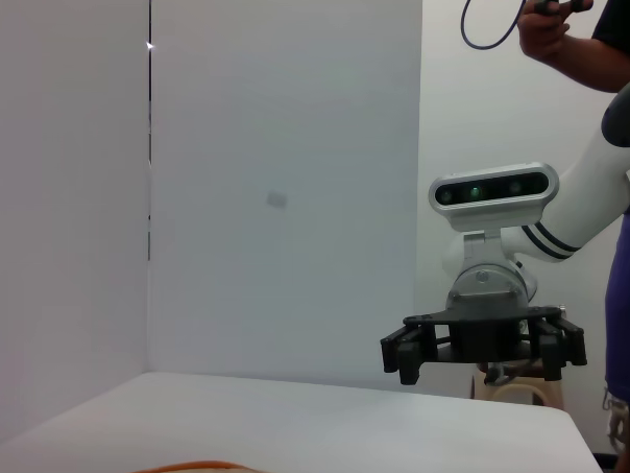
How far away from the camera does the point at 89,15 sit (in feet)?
2.52

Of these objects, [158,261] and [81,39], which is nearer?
[81,39]

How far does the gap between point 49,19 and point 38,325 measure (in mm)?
337

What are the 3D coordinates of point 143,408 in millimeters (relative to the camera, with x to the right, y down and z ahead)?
(-213, 214, 788)

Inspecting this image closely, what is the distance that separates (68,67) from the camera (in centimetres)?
73.6

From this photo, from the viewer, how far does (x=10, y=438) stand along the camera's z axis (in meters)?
0.67

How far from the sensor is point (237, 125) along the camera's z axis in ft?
2.97

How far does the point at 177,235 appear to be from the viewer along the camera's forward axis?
93.5 centimetres

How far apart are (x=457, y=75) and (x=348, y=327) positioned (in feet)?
3.79

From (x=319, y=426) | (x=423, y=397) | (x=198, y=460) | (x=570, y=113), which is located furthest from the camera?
(x=570, y=113)

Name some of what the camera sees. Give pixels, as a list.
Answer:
- black cable [482,47]
- person [611,58]

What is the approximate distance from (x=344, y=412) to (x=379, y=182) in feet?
1.02

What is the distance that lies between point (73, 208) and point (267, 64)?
0.33m

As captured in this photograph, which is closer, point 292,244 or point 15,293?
point 15,293

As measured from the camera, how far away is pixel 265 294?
0.92 m

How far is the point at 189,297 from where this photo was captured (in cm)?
93.9

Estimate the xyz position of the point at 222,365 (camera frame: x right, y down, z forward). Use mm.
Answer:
(-137, 192, 939)

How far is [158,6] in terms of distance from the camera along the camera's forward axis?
91.1cm
